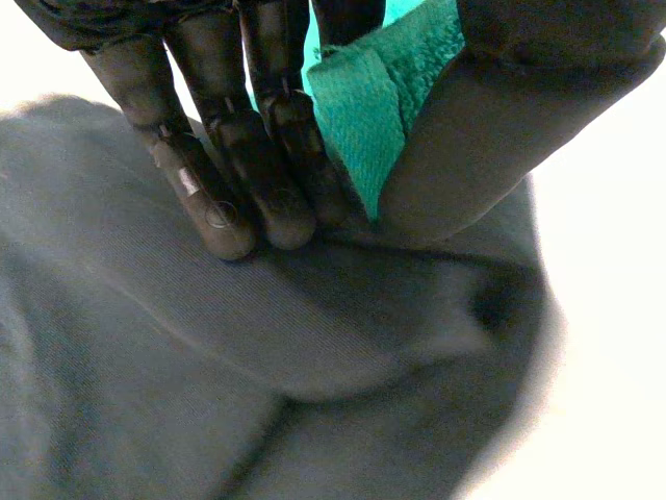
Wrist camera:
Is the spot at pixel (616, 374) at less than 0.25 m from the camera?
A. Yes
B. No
A.
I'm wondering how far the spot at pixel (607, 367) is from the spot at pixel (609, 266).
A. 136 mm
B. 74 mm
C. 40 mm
C.
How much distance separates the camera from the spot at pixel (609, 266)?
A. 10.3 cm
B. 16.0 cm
B.
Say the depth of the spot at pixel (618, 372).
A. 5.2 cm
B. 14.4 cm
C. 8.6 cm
B.
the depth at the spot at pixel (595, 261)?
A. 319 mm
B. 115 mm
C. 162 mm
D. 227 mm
C.
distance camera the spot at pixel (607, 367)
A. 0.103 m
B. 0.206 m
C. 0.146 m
C.
